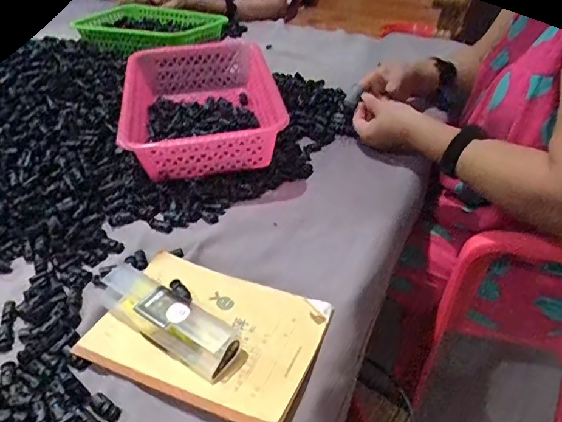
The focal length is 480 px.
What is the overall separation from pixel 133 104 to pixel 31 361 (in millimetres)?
375

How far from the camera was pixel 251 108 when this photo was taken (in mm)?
748

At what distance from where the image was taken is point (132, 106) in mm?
666

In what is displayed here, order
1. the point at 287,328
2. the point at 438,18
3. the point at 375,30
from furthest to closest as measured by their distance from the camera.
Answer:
1. the point at 375,30
2. the point at 438,18
3. the point at 287,328

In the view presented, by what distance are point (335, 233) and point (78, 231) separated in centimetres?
31.0

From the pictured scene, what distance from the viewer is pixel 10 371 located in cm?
43.5

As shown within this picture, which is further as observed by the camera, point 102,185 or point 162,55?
point 162,55

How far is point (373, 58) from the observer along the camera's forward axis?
40.40 inches

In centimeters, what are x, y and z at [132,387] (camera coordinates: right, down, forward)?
(-13.1, 15.5, 41.8)

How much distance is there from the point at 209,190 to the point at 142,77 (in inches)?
10.91

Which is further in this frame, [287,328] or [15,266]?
[15,266]

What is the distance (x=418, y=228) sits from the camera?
2.339ft

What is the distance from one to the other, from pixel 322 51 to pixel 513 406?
2.771ft

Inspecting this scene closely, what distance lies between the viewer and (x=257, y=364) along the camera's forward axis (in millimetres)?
430

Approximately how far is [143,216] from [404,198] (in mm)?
362

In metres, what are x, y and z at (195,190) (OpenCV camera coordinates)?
(-0.111, -0.026, 0.618)

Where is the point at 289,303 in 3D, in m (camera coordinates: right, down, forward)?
(0.009, 0.094, 0.480)

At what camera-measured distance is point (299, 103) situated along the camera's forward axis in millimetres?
781

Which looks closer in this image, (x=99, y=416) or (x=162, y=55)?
(x=99, y=416)

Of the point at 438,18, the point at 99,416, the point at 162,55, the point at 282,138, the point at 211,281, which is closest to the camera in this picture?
the point at 99,416

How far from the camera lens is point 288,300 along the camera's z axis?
48.4 centimetres

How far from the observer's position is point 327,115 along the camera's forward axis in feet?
2.600

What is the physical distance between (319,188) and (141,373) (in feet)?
1.027
